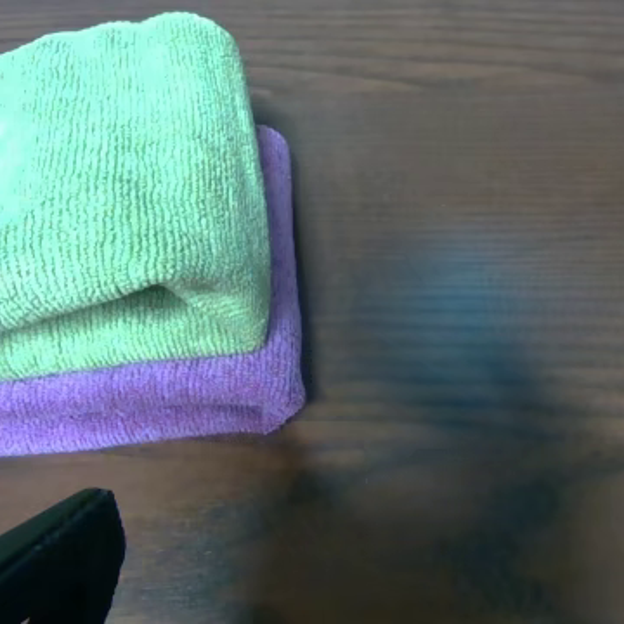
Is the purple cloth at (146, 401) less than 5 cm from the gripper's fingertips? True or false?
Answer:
false
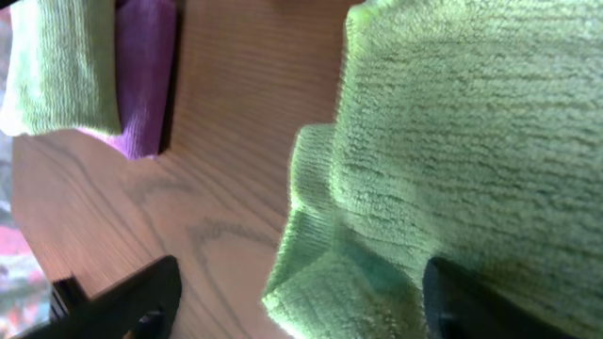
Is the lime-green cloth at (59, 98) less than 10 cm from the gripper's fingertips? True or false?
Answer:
false
